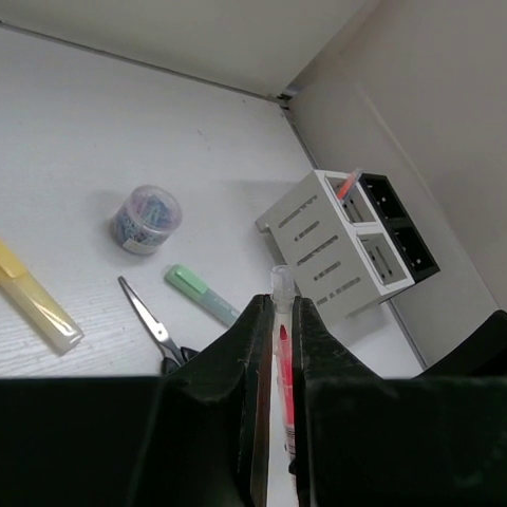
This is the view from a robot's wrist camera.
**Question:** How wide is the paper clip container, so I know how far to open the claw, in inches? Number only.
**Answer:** 3.0

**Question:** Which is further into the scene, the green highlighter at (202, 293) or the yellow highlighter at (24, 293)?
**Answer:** green highlighter

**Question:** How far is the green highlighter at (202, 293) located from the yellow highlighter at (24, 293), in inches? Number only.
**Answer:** 6.8

